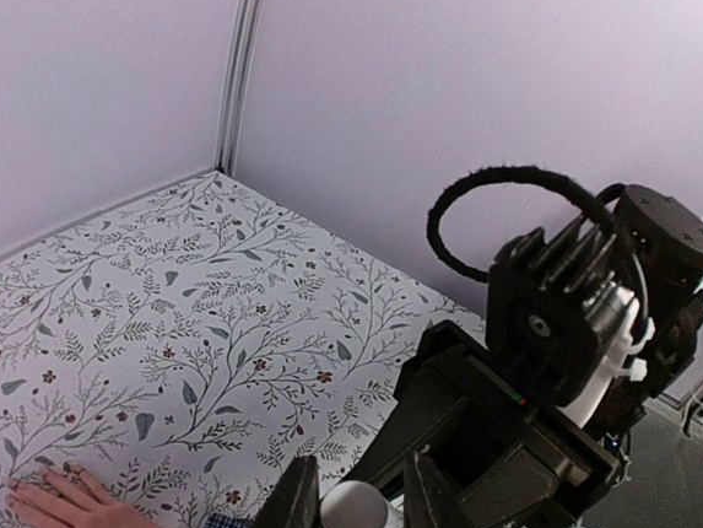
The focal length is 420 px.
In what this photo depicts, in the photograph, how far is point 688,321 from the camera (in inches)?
7.74

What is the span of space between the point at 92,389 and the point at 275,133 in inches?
22.38

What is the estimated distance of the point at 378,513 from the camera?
0.290ft

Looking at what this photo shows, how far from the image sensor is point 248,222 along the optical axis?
68.2 centimetres

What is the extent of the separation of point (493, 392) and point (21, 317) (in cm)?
52.4

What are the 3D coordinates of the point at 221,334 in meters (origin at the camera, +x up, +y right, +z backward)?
(-0.085, -0.156, -0.482)

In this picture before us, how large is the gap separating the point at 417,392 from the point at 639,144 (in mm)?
532

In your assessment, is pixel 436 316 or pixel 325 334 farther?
pixel 436 316

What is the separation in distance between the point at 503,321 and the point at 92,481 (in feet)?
1.207

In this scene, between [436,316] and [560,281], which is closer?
[560,281]

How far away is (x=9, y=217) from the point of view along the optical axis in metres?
0.469

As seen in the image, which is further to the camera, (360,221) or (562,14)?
(360,221)

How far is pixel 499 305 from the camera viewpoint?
10.7 cm

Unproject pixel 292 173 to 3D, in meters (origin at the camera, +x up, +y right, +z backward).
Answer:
(0.173, -0.114, -0.788)

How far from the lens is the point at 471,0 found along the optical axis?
499 mm

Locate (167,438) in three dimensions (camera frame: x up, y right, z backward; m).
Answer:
(-0.169, -0.179, -0.356)

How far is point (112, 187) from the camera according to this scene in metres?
0.627

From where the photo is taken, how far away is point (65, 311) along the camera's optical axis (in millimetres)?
432

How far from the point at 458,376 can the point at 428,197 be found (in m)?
0.545

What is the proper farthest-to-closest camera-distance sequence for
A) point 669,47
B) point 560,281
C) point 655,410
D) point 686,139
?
point 655,410 → point 686,139 → point 669,47 → point 560,281

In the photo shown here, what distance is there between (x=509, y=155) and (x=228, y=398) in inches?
19.51

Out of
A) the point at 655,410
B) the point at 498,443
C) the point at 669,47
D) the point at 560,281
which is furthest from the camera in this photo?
the point at 655,410

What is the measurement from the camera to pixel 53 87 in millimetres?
445
